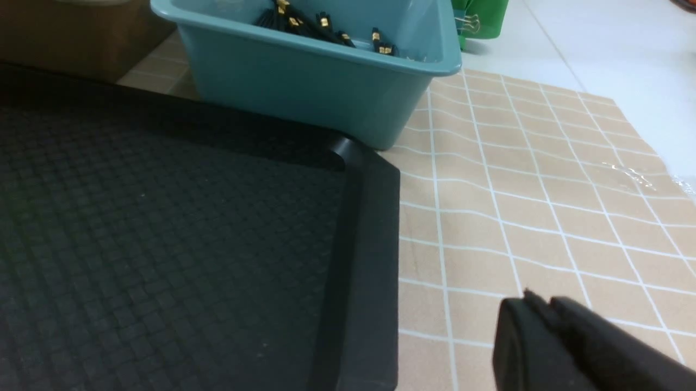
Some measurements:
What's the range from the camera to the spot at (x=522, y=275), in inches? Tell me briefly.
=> The spot at (x=522, y=275) sits 13.4 in from the camera.
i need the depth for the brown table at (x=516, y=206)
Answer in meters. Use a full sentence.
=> The z-distance from the camera to the brown table at (x=516, y=206) is 0.402 m.
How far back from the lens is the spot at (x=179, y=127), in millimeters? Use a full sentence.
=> Measured from the camera, the spot at (x=179, y=127) is 397 mm away.
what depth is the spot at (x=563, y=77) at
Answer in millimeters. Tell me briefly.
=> The depth of the spot at (x=563, y=77) is 647 mm.
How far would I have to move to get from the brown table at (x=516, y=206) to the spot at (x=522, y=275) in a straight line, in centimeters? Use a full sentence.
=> Measured in 3D, the distance from the brown table at (x=516, y=206) to the spot at (x=522, y=275) is 8.0 cm.
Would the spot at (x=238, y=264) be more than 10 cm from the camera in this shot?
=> yes
